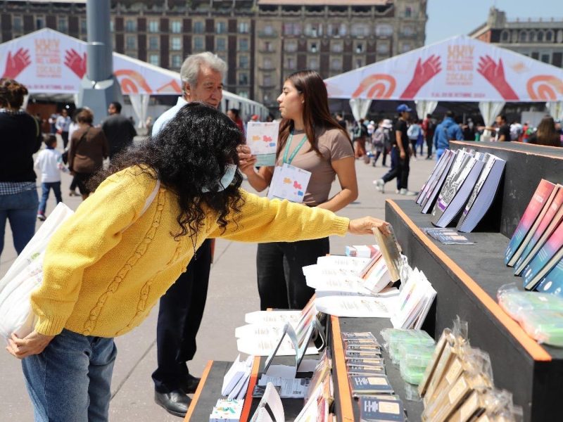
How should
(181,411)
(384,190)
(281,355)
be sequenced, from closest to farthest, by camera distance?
1. (281,355)
2. (181,411)
3. (384,190)

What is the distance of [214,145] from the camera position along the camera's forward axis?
5.69ft

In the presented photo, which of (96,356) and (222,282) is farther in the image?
(222,282)

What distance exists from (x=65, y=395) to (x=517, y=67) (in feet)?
64.6

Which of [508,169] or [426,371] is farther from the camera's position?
[508,169]

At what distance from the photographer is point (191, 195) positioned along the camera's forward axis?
1749 mm

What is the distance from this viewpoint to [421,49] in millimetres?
18438

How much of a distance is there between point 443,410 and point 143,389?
7.93 ft

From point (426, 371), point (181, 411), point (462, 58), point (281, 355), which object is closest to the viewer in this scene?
point (426, 371)

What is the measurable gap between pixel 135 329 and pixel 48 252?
273cm

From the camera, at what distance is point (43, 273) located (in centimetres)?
159

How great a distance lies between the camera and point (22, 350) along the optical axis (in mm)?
1703

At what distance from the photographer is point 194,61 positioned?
115 inches

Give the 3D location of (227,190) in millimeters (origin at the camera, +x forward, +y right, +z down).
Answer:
(1879, -184, -71)

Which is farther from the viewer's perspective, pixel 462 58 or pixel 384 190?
pixel 462 58

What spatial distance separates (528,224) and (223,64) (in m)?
1.94

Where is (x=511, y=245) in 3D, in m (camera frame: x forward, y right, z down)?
(1.67, 0.70, 0.10)

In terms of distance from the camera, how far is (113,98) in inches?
373

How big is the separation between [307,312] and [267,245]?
671 millimetres

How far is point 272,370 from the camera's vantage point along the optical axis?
91.9 inches

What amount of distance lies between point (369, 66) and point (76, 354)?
61.8 ft

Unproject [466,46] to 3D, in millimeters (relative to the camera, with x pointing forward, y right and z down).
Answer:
(18281, 6151, -5451)

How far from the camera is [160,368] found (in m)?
2.97
